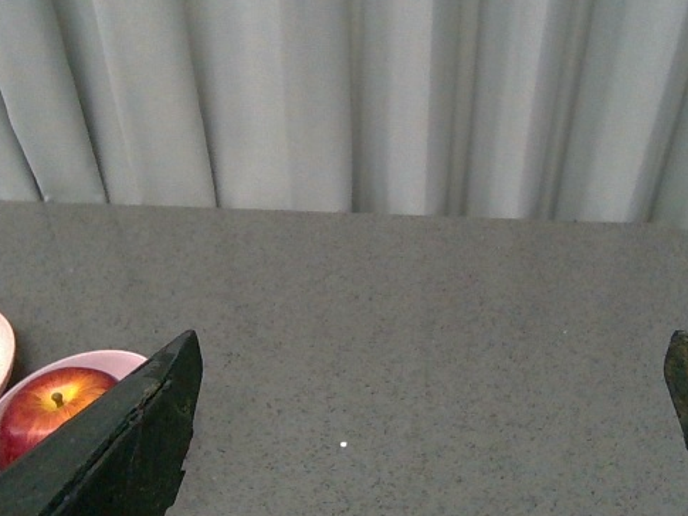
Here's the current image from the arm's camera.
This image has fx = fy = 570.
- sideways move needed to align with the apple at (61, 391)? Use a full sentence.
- Compared with the fingertips, the apple at (61, 391) sits off to the side by 22.0 centimeters left.
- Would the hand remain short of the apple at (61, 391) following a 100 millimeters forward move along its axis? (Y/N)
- Y
